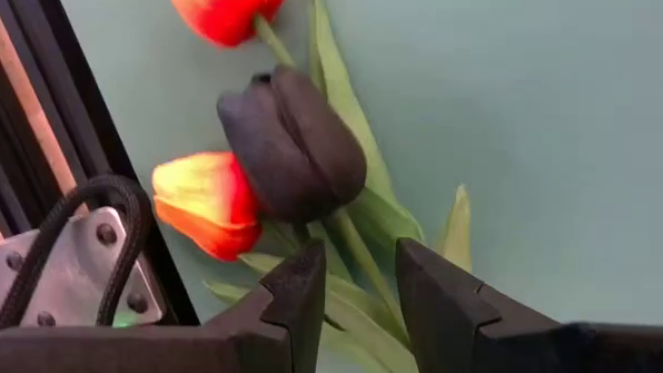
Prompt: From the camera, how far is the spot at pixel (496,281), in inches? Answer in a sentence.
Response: The depth is 5.1 in.

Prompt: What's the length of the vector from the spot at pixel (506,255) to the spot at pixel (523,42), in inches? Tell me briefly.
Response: About 2.8 in, straight-line.

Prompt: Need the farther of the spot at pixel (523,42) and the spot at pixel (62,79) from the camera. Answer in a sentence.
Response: That would be the spot at pixel (62,79).

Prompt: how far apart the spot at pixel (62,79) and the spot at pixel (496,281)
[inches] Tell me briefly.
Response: Around 7.0 in.

